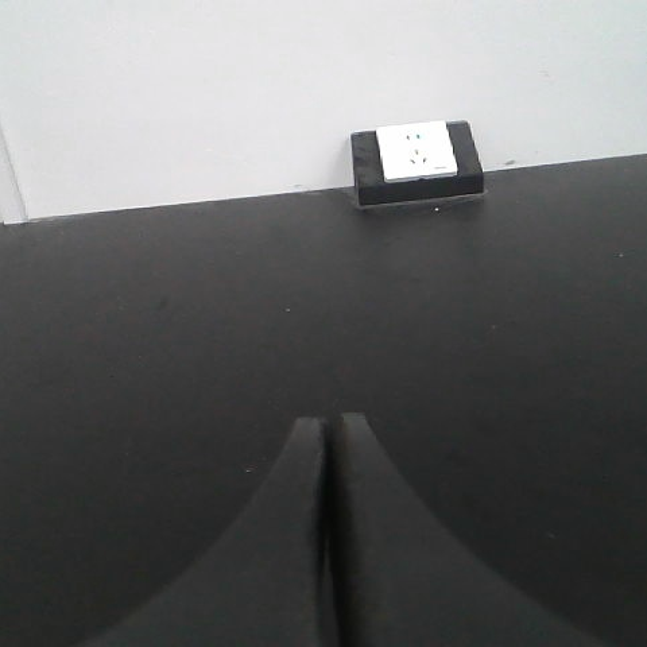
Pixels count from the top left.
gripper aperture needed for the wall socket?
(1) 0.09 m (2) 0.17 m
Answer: (1) 0.09 m
